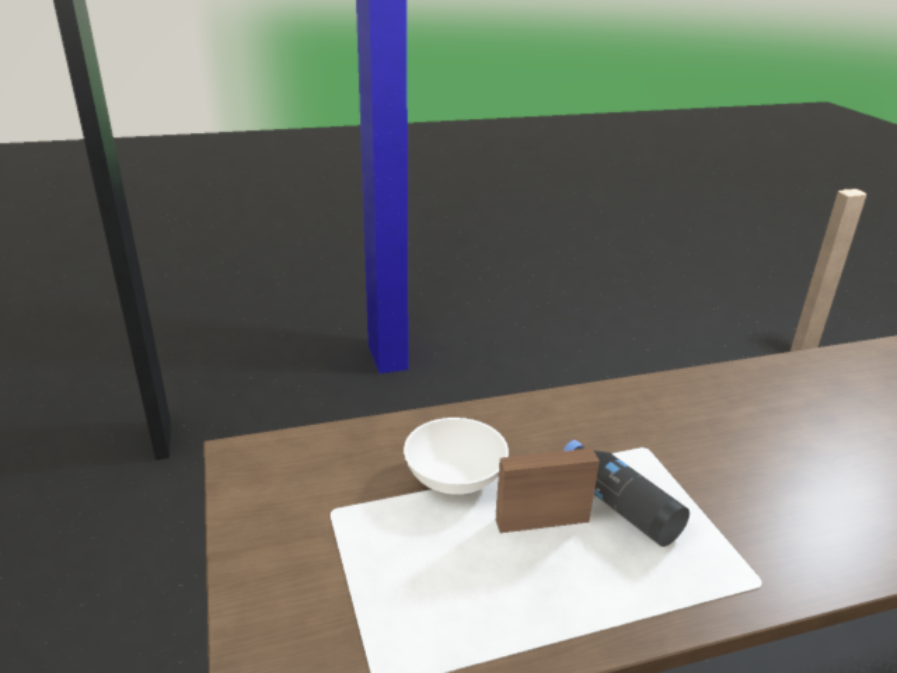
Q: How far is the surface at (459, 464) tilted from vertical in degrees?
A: 89
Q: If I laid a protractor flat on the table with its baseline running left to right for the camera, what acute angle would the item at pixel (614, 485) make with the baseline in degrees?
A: 54
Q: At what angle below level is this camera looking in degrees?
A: 30
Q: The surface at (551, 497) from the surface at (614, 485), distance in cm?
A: 9
